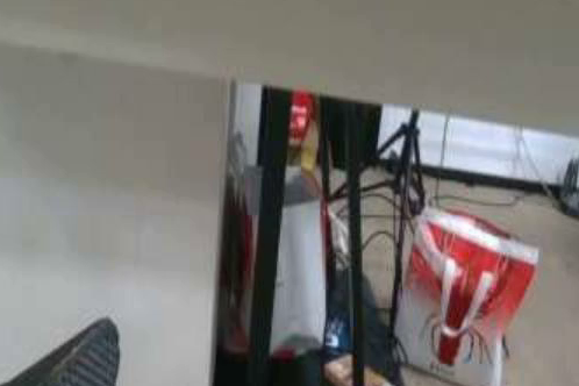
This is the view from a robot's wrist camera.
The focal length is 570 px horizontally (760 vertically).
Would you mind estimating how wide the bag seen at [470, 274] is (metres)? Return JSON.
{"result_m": 0.27}
